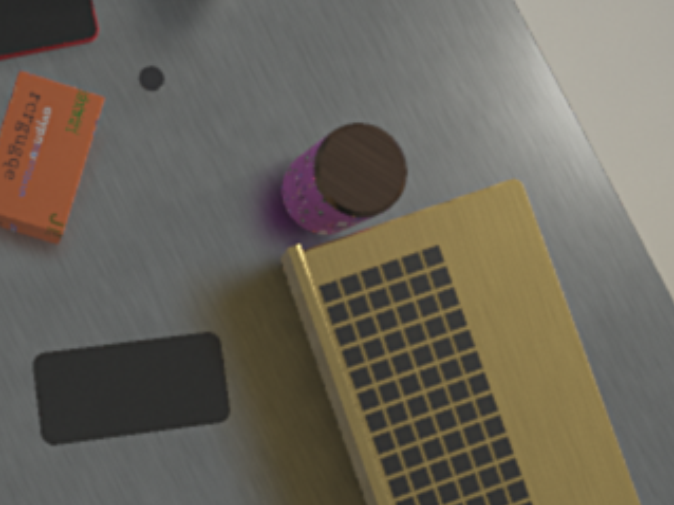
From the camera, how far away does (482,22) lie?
1.079 m

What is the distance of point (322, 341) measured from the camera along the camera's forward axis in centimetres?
79.3

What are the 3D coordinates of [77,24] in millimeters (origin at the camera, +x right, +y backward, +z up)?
(-217, -969, 193)

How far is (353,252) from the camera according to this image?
101.0cm

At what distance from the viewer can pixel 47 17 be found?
3.157 feet

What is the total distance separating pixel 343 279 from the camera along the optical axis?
1.004 meters

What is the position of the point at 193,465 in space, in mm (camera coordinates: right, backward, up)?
(-118, -964, -177)

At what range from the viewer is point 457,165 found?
3.469 feet

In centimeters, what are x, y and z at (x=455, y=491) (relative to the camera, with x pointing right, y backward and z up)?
(9.6, -101.1, -19.9)

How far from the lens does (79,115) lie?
35.44 inches

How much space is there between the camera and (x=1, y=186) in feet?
2.877

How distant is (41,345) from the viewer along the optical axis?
0.940m
